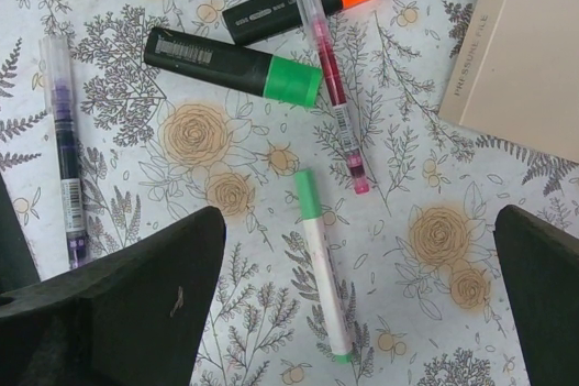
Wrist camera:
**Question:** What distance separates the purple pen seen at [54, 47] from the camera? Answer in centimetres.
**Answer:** About 27.1 cm

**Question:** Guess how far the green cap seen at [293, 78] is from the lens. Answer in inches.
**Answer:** About 11.5 in

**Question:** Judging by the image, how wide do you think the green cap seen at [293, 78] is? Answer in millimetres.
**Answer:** About 31 mm

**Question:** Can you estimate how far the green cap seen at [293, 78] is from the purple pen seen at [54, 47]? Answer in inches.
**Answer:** About 5.4 in

